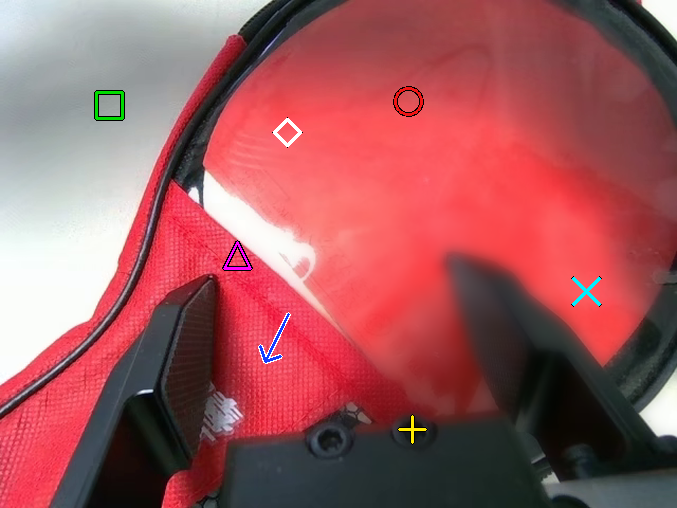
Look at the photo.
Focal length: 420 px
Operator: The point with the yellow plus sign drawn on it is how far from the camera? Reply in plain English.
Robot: Seen from the camera, the point with the yellow plus sign drawn on it lies at a depth of 6.5 centimetres.
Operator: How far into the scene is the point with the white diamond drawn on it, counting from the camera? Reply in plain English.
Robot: The point with the white diamond drawn on it is at a depth of 14.2 centimetres.
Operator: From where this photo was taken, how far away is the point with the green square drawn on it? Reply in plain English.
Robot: The distance from the camera to the point with the green square drawn on it is 14.7 centimetres.
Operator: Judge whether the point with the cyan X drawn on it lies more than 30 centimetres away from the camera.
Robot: no
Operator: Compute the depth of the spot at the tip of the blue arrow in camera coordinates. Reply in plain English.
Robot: The range from the camera to the spot at the tip of the blue arrow is 12.6 centimetres.
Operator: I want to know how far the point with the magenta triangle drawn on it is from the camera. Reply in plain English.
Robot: The point with the magenta triangle drawn on it lies at roughly 13.2 centimetres from the camera.
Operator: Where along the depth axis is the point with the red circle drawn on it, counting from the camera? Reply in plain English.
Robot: The z-distance from the camera to the point with the red circle drawn on it is 14.8 centimetres.
